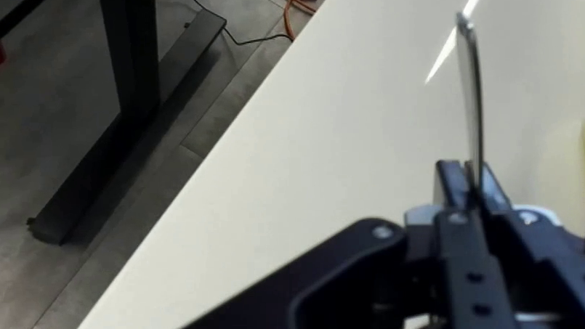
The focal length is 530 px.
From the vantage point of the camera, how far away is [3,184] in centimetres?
108.4

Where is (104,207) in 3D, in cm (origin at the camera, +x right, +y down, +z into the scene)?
(-36.1, 8.2, 110.2)

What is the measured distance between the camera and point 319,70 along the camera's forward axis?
28.1cm

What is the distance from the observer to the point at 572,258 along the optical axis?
0.325ft

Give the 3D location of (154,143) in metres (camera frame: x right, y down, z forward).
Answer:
(-0.286, -0.046, 1.169)

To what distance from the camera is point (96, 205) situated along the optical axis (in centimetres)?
110.0

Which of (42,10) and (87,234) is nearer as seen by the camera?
(87,234)

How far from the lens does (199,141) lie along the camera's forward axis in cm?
119.2

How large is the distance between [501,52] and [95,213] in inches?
37.07

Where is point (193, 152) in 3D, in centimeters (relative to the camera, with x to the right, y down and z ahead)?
(-20.7, -2.8, 117.9)

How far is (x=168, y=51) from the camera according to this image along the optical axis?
1.200m

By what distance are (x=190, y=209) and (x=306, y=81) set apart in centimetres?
8.9

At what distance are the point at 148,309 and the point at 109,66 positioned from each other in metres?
1.082

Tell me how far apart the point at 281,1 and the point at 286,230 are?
1217 mm

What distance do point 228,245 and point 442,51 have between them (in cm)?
16.8

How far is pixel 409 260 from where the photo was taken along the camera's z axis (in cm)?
12.0

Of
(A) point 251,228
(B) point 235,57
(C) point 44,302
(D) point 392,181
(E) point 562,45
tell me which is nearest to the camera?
(A) point 251,228

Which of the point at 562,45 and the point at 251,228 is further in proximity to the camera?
the point at 562,45

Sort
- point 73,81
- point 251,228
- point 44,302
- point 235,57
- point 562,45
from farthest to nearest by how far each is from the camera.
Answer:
1. point 235,57
2. point 73,81
3. point 44,302
4. point 562,45
5. point 251,228

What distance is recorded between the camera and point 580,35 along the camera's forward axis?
13.15 inches

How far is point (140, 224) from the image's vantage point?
1.102m

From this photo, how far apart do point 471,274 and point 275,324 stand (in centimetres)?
3.7

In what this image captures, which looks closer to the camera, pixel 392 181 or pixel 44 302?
pixel 392 181
